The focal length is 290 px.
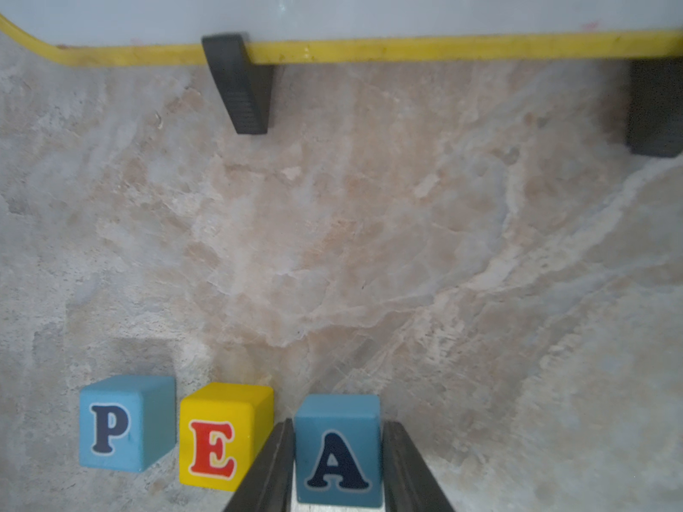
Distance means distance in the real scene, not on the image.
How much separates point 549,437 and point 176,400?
0.152 meters

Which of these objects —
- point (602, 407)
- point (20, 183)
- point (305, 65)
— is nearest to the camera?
point (602, 407)

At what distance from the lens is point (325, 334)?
4.62 inches

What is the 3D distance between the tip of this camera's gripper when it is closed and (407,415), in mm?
32

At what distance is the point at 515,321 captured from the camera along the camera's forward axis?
0.107m

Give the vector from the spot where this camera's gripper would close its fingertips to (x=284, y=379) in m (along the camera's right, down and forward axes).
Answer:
(-0.024, -0.006, 0.026)

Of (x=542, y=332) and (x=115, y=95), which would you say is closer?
(x=542, y=332)

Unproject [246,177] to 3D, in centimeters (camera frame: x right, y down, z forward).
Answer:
(-4.2, -3.2, 12.7)

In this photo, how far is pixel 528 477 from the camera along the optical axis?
0.103 m

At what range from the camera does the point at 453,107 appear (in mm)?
116

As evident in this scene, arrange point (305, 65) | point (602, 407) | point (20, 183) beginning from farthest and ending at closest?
point (20, 183) → point (305, 65) → point (602, 407)

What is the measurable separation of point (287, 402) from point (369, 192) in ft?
0.288

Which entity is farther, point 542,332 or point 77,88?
point 77,88

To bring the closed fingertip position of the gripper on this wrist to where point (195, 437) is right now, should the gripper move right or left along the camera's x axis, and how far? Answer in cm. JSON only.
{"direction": "left", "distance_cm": 5.3}

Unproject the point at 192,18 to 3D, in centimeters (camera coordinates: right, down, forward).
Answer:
(-4.9, -7.2, 9.6)

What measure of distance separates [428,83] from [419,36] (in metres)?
0.028

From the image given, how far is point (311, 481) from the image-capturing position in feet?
0.281

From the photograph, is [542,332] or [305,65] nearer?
[542,332]

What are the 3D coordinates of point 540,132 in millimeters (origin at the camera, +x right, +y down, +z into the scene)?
(74, -43, 110)

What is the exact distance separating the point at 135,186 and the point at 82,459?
10.9 cm

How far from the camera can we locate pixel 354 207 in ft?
0.391

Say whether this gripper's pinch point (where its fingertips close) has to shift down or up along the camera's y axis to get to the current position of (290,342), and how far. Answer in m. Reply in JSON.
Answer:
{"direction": "up", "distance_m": 0.020}

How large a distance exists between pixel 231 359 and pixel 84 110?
13.5cm

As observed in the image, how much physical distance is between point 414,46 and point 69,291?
18.0cm

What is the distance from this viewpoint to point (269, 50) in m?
0.101

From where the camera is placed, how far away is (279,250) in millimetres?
123

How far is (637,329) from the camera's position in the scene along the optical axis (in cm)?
10.1
